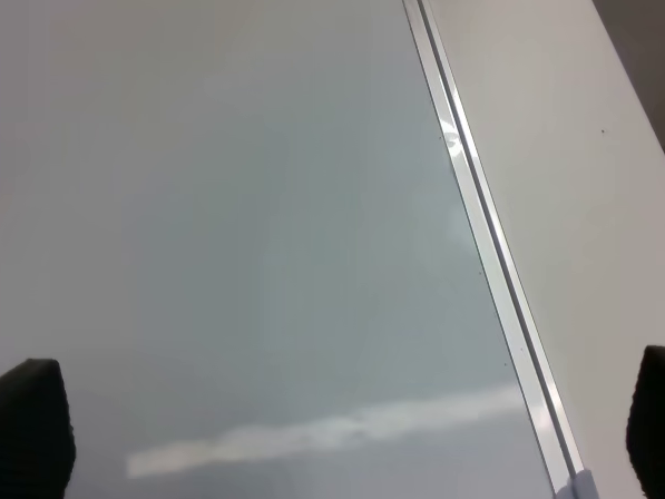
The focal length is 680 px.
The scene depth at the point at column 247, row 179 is 41.9 centimeters.
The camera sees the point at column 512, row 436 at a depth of 33.7 centimeters.
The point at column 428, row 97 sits 45.3 centimeters from the camera.
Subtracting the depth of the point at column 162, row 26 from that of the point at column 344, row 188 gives -7.1 centimeters.
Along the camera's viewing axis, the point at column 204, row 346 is 36.3 centimeters out.
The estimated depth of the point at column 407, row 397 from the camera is 34.7 centimeters.
